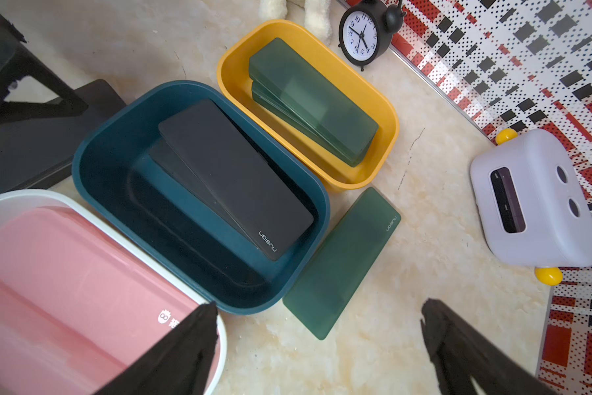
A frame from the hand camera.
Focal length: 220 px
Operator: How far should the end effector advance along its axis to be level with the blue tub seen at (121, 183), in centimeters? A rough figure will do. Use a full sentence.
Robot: Along the gripper's pointing direction, the blue tub seen at (121, 183) lies ahead of the fingertips by 18 centimeters.
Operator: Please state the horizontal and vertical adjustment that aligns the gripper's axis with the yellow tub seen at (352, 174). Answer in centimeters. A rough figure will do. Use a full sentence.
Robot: It's 5 centimeters right and 5 centimeters down in the gripper's frame.
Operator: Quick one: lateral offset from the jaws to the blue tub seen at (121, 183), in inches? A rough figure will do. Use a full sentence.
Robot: Taken left-right from the claw, the blue tub seen at (121, 183) is located 9 inches left.
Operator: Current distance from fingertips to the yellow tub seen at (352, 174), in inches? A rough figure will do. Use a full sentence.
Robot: Distance from the claw tips to the yellow tub seen at (352, 174) is estimated at 11 inches.
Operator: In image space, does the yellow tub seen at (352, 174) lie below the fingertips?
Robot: No.
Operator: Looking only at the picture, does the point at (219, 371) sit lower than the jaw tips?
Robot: Yes.
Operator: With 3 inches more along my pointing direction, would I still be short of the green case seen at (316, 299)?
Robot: Yes.
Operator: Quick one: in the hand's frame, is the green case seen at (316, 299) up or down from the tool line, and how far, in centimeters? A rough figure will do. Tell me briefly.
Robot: You'd move 15 centimeters down.
